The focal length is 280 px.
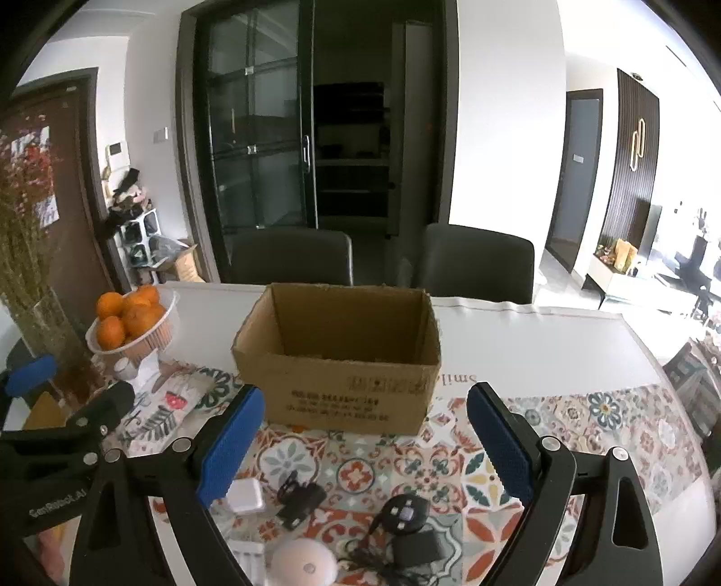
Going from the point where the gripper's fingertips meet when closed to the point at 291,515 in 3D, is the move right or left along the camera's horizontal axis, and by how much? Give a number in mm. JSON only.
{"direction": "left", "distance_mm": 83}

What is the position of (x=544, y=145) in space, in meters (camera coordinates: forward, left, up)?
(1.016, -0.921, 0.844)

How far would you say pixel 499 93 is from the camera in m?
0.912

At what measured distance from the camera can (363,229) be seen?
3081mm

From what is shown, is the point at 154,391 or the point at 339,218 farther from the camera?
the point at 339,218

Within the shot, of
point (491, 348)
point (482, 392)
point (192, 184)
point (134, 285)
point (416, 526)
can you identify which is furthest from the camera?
point (134, 285)

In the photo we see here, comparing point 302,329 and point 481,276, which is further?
point 481,276

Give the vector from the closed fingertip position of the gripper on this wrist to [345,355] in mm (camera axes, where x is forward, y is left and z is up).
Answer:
(342, 33, -41)

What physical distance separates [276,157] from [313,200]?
0.341 metres

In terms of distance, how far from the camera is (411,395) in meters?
0.299

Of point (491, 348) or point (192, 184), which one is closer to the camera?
point (491, 348)

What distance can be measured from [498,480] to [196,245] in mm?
1955

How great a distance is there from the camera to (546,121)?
3.072ft

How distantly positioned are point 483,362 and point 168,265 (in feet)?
5.977

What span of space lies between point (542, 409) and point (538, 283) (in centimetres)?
168.6

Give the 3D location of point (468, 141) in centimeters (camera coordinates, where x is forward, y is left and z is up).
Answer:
(109.6, -50.4, 81.5)

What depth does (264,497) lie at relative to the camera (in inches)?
11.03

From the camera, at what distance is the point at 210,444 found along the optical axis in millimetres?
69

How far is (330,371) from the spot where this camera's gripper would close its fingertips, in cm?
16.2

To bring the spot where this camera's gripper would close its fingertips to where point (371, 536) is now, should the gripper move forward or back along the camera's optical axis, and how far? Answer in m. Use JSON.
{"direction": "forward", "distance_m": 0.117}

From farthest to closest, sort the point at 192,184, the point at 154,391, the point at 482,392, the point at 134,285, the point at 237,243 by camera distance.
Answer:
the point at 134,285 → the point at 192,184 → the point at 237,243 → the point at 154,391 → the point at 482,392

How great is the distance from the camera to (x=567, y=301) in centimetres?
201.7

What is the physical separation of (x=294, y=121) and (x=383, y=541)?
5.449ft

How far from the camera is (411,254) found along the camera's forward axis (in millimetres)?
1722

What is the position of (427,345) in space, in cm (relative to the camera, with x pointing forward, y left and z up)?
(36.1, -8.3, -4.7)

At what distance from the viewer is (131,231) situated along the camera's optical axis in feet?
4.355

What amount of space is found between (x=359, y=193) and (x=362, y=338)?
299.1 centimetres
